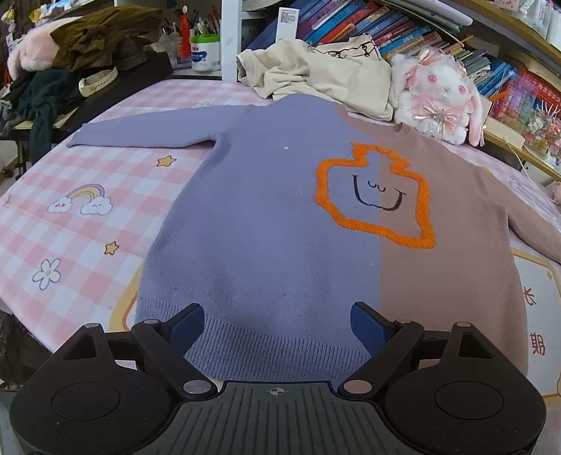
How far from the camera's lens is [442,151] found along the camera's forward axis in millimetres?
391

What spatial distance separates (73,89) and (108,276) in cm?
52.7

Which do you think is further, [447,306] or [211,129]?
[211,129]

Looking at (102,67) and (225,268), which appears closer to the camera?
(225,268)

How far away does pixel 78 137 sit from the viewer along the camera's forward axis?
1.184ft

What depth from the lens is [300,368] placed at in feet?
0.522

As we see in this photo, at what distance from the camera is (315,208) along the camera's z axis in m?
0.265

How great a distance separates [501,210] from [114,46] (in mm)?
790

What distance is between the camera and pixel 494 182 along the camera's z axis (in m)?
0.367

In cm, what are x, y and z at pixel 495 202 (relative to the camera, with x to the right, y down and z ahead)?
(31.7, -4.2, 31.1)

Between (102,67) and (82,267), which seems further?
(102,67)

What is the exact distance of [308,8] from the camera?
47.4 cm

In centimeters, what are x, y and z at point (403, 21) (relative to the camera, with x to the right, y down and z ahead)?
(26.6, -45.3, 42.4)

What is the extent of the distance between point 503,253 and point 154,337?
1.175 ft

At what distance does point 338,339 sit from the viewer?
174 mm

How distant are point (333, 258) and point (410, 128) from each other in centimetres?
33.8

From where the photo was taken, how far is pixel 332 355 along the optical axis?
166 mm

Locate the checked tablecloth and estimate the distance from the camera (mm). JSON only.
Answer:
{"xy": [58, 215], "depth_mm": 244}
